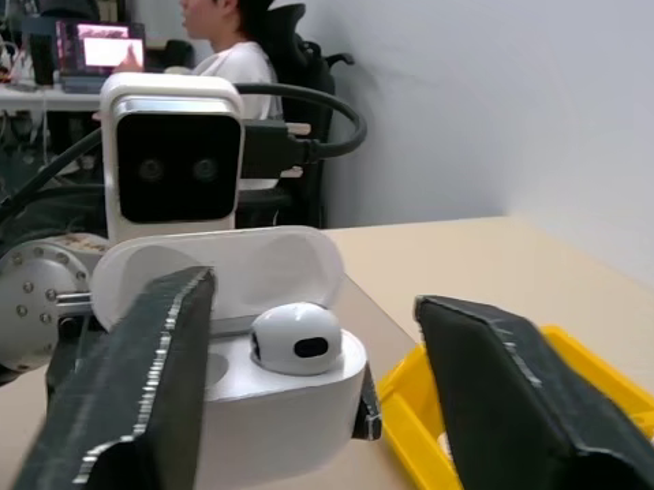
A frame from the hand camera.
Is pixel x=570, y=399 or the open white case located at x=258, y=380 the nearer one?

Pixel x=570, y=399 is nearer.

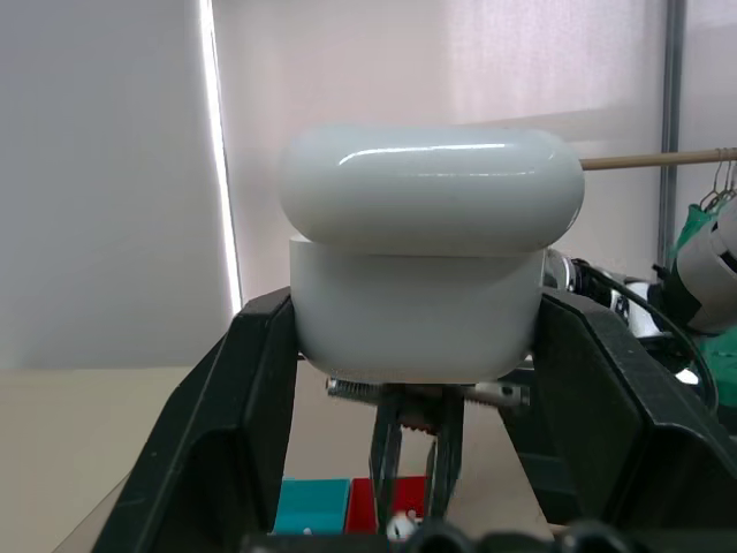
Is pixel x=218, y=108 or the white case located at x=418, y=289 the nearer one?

The white case located at x=418, y=289 is nearer.

